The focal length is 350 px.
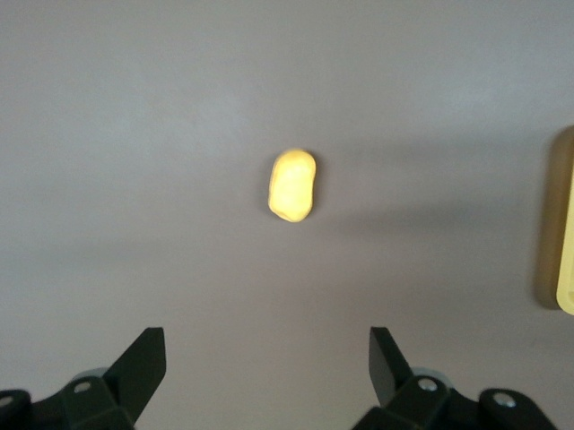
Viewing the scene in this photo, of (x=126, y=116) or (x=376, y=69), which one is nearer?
(x=376, y=69)

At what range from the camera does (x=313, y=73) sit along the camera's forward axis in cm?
43.8

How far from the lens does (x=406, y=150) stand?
0.453 meters

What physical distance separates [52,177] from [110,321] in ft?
0.759

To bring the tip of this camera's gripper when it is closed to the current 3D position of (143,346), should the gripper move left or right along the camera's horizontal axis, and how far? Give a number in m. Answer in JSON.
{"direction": "left", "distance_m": 0.045}

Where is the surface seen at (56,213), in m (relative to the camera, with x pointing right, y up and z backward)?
(-0.339, 0.008, -0.502)

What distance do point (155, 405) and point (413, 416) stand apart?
60.5cm

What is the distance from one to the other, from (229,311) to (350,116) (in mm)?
329

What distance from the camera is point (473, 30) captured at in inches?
16.30

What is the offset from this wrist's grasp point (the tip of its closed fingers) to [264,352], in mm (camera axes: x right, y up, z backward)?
(-29, -144, -371)

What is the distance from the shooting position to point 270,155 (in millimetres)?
466

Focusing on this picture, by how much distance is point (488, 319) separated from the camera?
50.0 cm

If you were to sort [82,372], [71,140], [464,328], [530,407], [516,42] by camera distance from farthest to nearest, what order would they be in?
[82,372], [464,328], [71,140], [516,42], [530,407]

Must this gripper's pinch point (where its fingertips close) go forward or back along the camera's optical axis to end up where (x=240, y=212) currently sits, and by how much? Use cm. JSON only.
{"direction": "forward", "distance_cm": 32.3}

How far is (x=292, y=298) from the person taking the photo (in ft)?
1.679

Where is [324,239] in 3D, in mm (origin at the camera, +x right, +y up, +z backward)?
(48, -29, -488)

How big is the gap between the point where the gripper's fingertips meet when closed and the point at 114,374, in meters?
0.070

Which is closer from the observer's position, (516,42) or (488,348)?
(516,42)

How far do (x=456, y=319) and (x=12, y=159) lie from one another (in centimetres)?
67.5

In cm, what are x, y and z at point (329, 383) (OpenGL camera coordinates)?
(6.2, -25.9, -54.2)

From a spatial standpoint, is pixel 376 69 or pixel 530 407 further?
pixel 376 69

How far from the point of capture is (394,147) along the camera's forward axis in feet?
1.487

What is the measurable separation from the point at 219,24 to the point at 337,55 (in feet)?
0.501

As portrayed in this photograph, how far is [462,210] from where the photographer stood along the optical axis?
1.530 feet

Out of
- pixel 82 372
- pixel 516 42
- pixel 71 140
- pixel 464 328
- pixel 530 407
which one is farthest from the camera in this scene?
pixel 82 372

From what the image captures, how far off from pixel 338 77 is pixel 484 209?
0.858ft

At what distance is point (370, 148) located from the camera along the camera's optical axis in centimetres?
45.6
